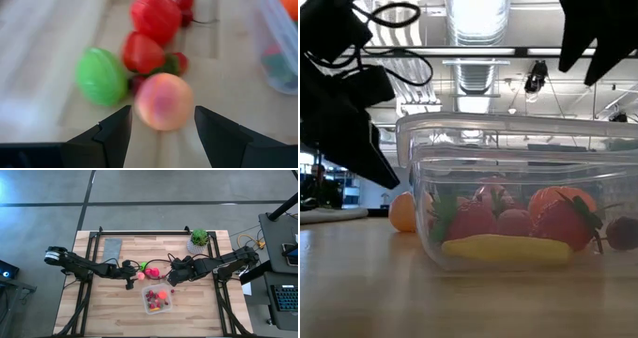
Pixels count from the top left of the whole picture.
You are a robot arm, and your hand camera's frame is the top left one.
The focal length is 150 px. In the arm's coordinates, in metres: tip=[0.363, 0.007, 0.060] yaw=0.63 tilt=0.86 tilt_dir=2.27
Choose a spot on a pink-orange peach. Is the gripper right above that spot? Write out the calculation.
Pink-orange peach: at (164, 107)
Going straight down, the gripper lands at: (164, 121)
Gap right in the image ≈ 0.001 m
Gap up in the image ≈ 0.009 m
Image right, in the arm's axes = (cos(yaw), sin(yaw)) = (cos(0.63), sin(0.63)) = (0.808, 0.589)
Image up, in the arm's axes = (-sin(yaw), cos(yaw)) = (-0.589, 0.808)
Move = gap right * image right + gap up * image up = 0.001 * (0.808, 0.589) + 0.009 * (-0.589, 0.808) = (-0.004, 0.008) m
New position = tip + move = (0.363, 0.007) + (-0.004, 0.008) = (0.359, 0.015) m
Distance to move = sqrt((-0.004)^2 + 0.008^2) = 0.009 m
Lined up (within 0.02 m)? 0.009 < 0.02, so yes
